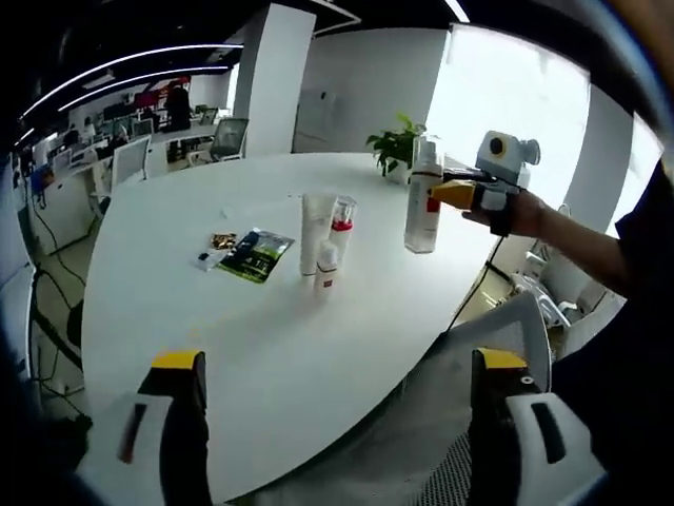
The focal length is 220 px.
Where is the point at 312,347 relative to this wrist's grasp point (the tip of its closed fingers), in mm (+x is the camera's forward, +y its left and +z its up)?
(196, 42, -95)

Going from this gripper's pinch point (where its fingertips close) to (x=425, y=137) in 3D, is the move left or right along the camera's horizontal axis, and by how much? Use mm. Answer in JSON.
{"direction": "right", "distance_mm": 89}

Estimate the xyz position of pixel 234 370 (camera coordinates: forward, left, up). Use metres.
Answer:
(0.258, 0.152, -0.167)

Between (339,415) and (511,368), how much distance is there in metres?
0.250

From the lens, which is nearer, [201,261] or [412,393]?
[412,393]

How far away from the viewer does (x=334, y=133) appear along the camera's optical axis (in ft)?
9.920

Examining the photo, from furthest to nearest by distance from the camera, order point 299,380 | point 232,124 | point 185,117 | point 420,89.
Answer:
point 185,117 → point 420,89 → point 232,124 → point 299,380

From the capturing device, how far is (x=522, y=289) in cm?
117.6

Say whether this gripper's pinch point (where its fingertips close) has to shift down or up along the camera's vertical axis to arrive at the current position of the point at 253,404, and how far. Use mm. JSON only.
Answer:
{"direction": "down", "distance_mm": 149}

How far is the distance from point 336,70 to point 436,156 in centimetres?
358.3

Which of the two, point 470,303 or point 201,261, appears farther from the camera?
point 470,303

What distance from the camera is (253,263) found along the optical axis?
1.434ft

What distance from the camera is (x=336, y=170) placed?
1079 millimetres

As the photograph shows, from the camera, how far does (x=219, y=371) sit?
0.249 metres

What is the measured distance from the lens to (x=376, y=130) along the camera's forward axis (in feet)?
8.450

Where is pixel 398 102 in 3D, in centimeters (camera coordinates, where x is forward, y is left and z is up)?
(223.0, -70.9, 185.8)

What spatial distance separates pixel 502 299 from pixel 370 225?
1783 millimetres

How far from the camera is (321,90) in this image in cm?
283.8

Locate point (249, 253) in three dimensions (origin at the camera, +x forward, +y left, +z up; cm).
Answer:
(45.8, 20.2, -0.1)

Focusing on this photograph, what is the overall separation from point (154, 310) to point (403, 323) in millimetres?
468

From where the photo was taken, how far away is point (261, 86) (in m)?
2.066

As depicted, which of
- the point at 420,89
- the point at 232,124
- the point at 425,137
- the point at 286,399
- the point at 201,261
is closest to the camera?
the point at 425,137

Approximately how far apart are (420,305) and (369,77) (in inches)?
122.78

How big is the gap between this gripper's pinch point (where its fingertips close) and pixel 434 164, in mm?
179

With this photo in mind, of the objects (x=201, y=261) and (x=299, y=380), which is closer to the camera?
(x=299, y=380)

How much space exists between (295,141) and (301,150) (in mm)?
199

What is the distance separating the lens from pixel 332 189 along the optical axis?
85.0 centimetres
